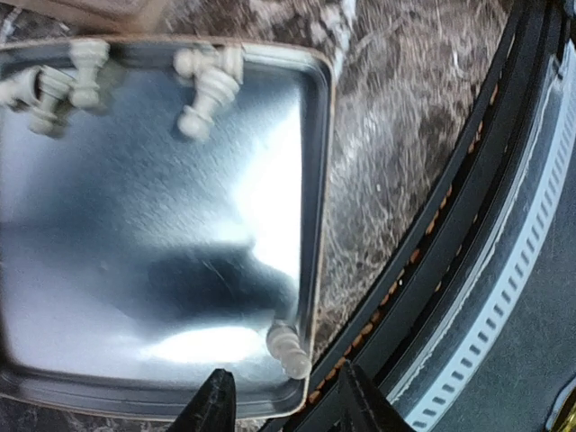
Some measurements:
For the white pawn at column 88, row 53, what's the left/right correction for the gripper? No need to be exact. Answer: 8 cm left.
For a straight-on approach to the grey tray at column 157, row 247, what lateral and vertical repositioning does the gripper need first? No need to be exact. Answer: 5 cm left; 3 cm up.
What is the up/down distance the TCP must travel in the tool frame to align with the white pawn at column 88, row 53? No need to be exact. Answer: 11 cm up.
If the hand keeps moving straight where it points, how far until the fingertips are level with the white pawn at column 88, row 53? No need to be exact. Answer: 5 cm.
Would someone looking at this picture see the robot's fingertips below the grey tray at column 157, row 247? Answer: Yes.
